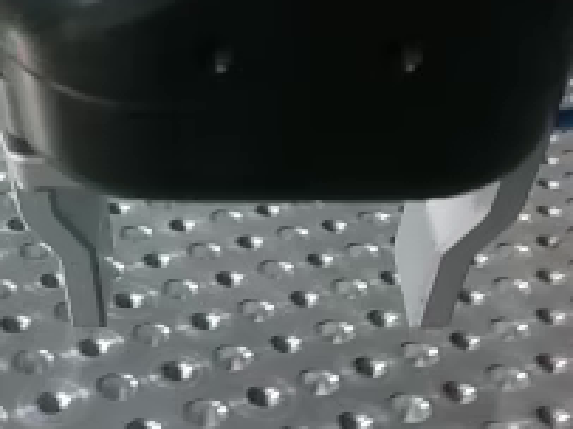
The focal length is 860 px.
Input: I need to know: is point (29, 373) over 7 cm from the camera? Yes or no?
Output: yes
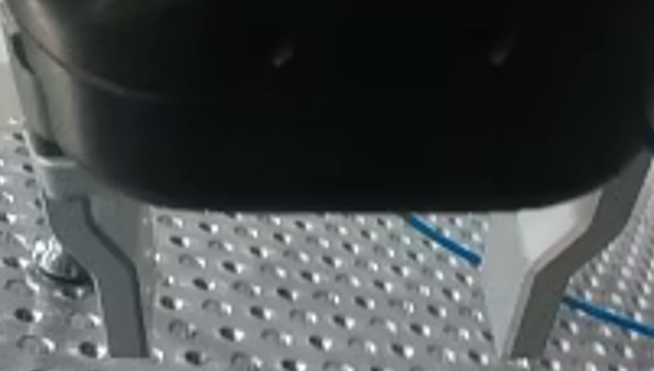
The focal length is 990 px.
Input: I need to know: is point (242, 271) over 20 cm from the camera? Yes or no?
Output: yes
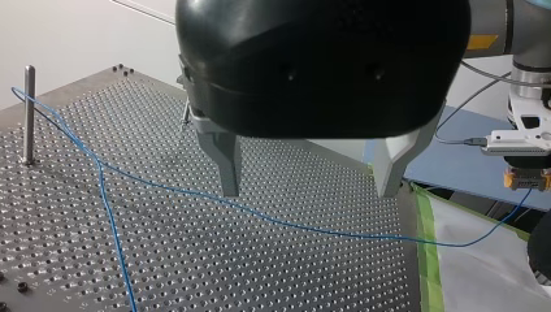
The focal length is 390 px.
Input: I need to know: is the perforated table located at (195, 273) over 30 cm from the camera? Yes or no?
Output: yes
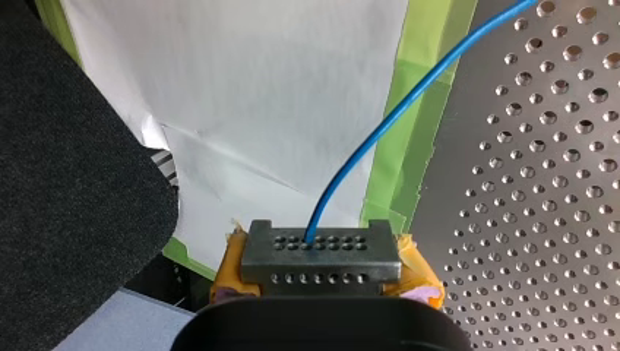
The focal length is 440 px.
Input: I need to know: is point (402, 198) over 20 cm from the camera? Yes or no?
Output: yes
